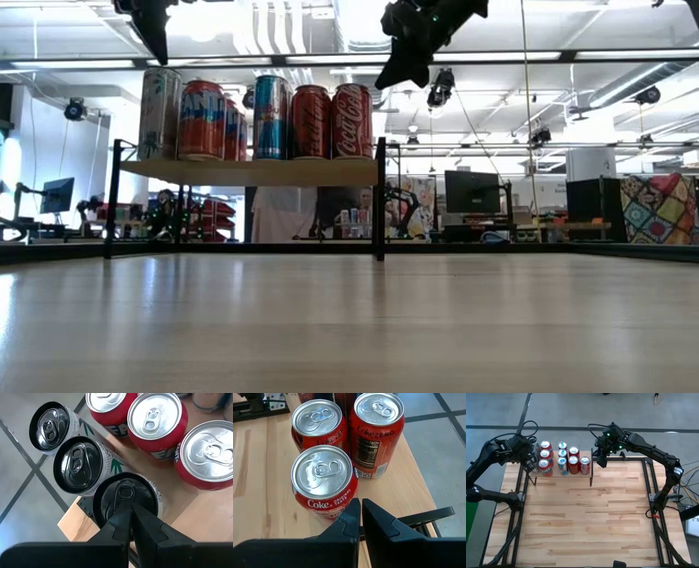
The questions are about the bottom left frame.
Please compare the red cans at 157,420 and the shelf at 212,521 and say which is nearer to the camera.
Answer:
The red cans.
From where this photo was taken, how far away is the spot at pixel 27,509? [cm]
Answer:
172.6 centimetres.
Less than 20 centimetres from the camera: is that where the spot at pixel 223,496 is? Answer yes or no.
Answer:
No.
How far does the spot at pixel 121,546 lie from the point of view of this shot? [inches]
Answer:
1.3 inches.
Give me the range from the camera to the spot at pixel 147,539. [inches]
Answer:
2.7 inches.
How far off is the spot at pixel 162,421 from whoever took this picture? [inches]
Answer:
6.1 inches.
